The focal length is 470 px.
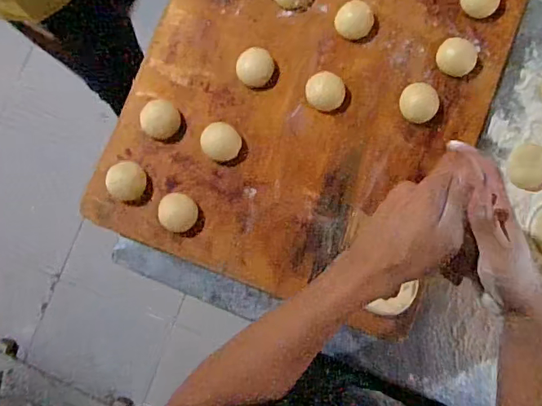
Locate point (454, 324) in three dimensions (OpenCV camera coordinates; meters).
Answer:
(0.214, 0.142, 0.539)

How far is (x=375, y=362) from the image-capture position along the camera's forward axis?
54.0cm

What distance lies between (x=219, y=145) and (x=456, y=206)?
0.301 m

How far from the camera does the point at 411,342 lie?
54.2cm

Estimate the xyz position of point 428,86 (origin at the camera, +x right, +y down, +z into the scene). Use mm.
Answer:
(191, -141, 560)

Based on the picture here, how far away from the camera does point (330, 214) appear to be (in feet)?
1.861

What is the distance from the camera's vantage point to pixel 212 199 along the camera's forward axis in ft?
1.909

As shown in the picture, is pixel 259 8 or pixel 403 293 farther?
pixel 259 8

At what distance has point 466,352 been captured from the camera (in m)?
0.533

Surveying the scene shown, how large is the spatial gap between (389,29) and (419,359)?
405 mm

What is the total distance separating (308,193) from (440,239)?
0.218m

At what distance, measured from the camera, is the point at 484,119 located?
1.854ft

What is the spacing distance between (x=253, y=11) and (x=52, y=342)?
1.372 metres

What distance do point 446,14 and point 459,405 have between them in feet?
1.548

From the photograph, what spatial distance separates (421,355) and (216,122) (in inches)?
14.50

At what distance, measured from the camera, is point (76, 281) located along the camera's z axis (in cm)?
163.0

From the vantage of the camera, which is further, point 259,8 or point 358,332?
point 259,8

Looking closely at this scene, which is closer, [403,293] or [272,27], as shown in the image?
[403,293]

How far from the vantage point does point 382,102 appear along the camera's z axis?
0.578 m

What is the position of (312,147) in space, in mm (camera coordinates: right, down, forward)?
(51, -69, 575)

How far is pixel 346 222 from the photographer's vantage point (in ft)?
1.854
